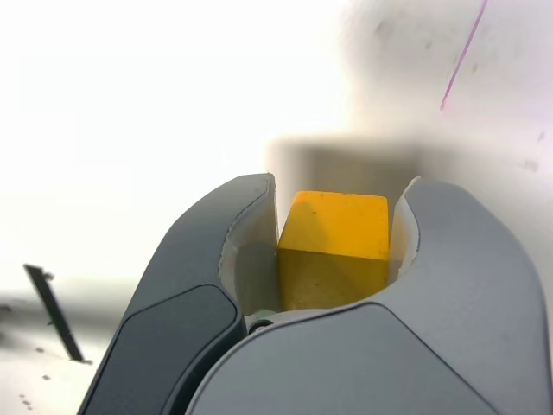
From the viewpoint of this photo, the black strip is 331 mm away.
